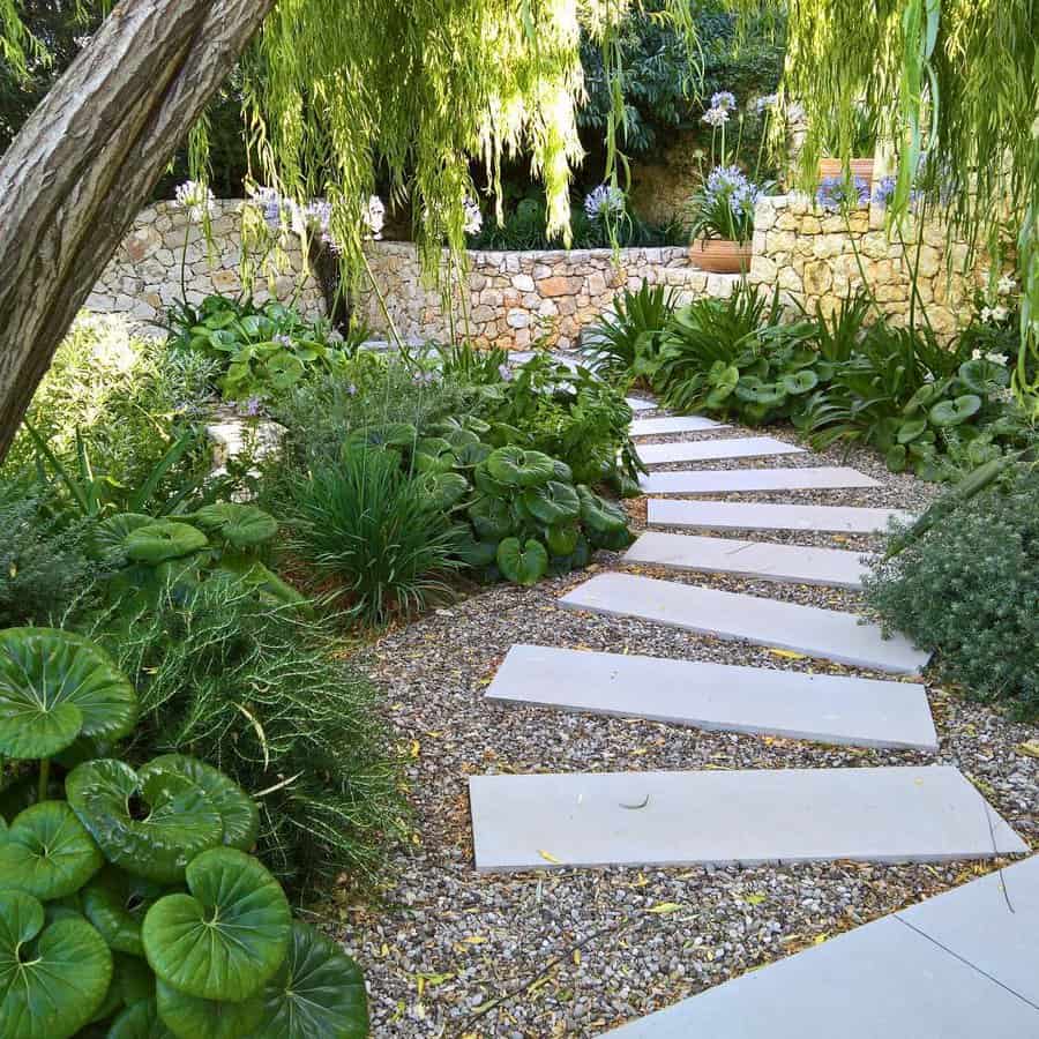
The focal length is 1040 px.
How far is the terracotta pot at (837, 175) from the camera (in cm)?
714.5
